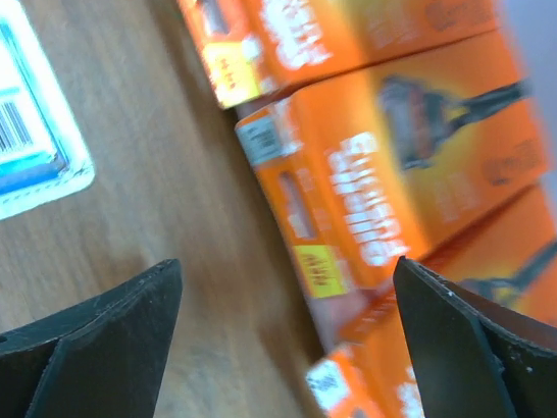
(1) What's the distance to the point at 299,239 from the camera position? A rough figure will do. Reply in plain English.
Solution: The depth of the point at 299,239 is 20 cm.
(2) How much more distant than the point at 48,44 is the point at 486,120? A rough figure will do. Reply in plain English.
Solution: Taking the point at 48,44 as the reference, the point at 486,120 is farther away by 4 cm.
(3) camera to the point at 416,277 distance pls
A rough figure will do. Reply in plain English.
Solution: Seen from the camera, the point at 416,277 lies at a depth of 12 cm.
